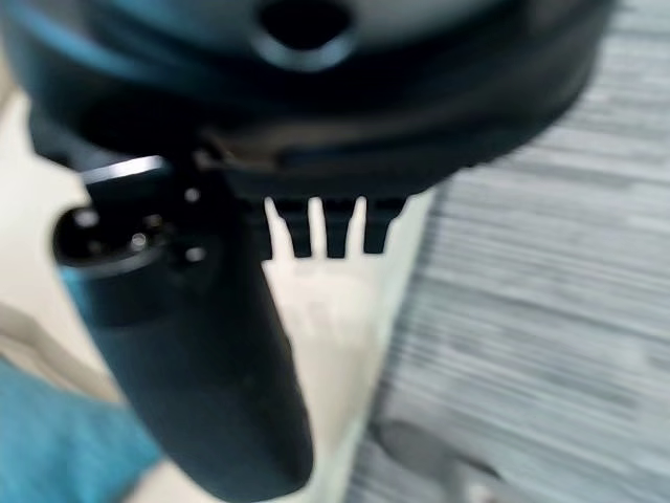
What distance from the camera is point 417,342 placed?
609 mm

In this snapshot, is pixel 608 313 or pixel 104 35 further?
pixel 608 313

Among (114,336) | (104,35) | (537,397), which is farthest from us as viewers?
(537,397)

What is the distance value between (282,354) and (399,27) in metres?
0.074

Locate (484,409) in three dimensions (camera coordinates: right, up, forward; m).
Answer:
(0.255, -0.247, 0.534)

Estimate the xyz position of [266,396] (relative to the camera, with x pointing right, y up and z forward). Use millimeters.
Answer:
(-17, -35, 82)

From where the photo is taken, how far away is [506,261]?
1.988 feet

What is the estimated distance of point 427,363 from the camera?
59.1cm

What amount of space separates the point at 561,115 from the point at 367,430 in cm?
62.0

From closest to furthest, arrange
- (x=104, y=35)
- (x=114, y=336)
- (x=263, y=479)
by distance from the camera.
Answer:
(x=104, y=35) → (x=114, y=336) → (x=263, y=479)

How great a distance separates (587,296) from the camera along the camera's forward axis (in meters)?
0.544

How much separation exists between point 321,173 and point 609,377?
647 mm

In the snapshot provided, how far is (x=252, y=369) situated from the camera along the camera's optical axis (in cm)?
7.6

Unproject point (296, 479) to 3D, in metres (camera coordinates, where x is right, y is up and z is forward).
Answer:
(-0.012, -0.071, 0.104)

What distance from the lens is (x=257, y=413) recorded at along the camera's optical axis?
0.082 m

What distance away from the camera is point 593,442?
0.474 metres

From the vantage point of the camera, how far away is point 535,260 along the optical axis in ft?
1.936

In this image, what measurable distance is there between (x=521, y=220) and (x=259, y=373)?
676 mm

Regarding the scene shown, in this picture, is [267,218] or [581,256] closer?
[267,218]

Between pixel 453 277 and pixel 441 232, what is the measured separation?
0.331 feet

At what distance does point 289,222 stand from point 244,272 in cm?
4.0

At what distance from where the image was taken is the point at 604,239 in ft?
1.852
